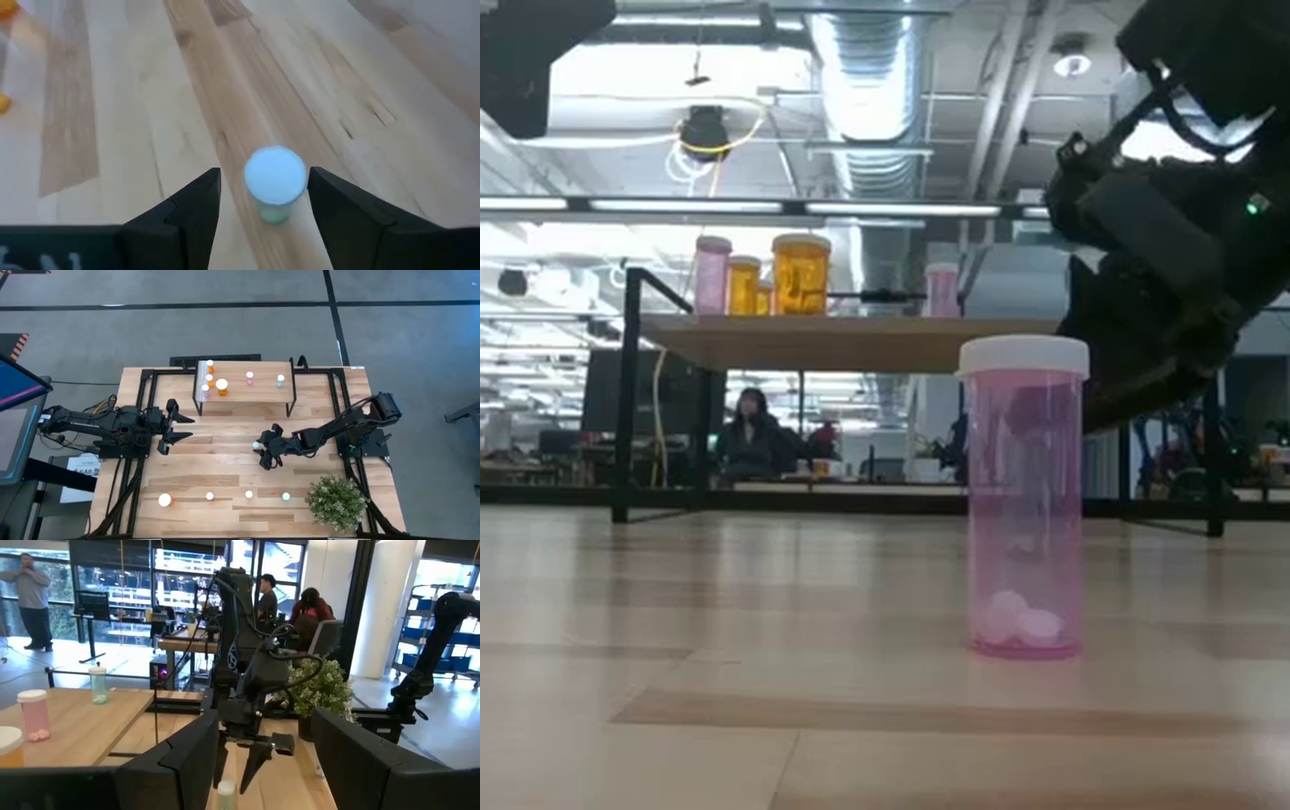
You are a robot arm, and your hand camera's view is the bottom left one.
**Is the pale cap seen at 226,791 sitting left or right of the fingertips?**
left

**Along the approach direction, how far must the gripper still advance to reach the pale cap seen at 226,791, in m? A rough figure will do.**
0.19

